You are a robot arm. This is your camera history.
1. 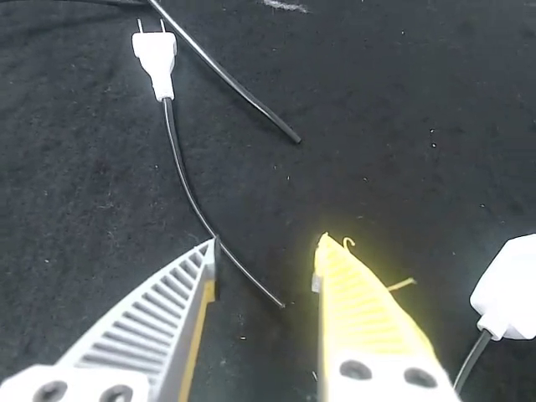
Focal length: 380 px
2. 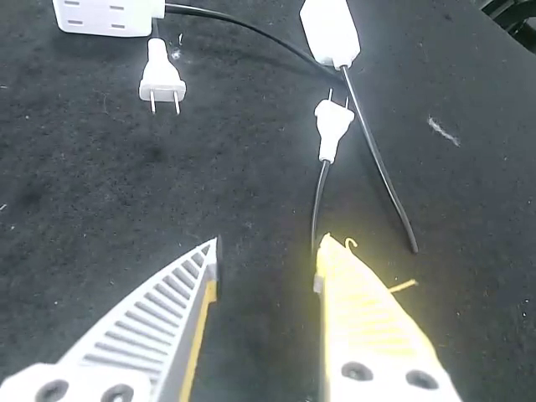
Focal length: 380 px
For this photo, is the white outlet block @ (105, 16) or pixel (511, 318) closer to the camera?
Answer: white outlet block @ (105, 16)
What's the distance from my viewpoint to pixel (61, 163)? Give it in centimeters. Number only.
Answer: 17.9
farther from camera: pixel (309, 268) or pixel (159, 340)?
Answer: pixel (309, 268)
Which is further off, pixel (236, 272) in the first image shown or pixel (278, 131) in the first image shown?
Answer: pixel (278, 131) in the first image shown
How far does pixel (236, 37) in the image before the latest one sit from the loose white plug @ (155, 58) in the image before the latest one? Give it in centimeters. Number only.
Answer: 5.6
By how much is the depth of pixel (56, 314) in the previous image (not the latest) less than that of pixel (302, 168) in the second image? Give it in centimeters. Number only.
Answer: 6.1
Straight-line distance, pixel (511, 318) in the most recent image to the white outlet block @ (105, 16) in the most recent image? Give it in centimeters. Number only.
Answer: 28.9
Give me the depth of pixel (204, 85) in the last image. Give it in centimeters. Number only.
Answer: 22.2
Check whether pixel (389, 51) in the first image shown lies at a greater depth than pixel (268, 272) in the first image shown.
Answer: yes
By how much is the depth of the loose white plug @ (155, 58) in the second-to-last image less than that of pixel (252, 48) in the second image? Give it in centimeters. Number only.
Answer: 3.9
